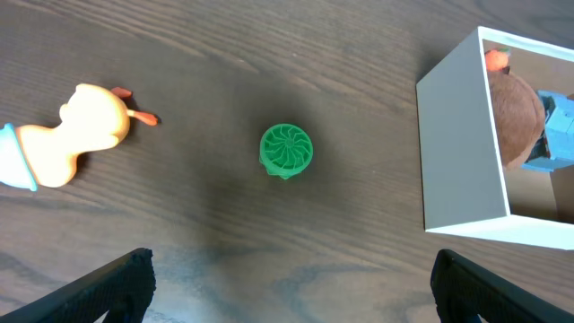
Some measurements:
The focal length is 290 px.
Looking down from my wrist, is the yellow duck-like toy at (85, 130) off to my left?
yep
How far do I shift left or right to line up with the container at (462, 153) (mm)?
From here, 162 millimeters right.
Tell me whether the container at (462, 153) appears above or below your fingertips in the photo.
The container at (462, 153) appears above the fingertips in the photo.
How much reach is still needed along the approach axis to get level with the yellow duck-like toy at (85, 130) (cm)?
Still 15.2 centimeters.
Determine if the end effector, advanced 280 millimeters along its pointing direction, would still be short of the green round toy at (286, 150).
nope
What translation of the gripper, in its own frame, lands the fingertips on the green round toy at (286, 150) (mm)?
Move 2 millimeters left, 40 millimeters down and 184 millimeters forward.
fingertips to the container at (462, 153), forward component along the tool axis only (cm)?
It's 17.6 centimeters.
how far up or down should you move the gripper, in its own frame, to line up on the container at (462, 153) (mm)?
The TCP, moving up or down in the tool frame to center on the container at (462, 153), needs to go 40 millimeters down.
